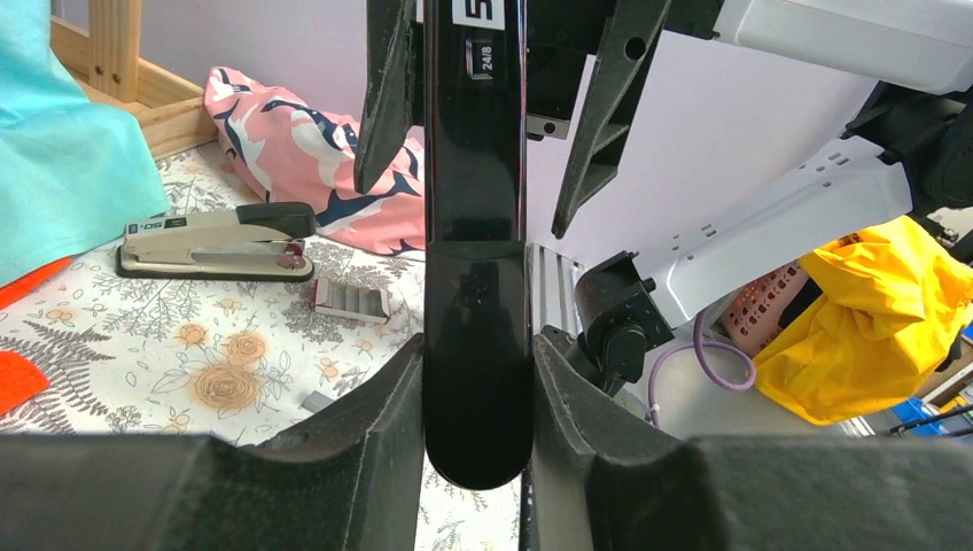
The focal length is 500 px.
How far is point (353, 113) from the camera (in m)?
0.69
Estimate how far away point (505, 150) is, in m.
0.13
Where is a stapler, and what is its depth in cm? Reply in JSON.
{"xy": [241, 243], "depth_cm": 44.0}
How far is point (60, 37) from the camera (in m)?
0.56
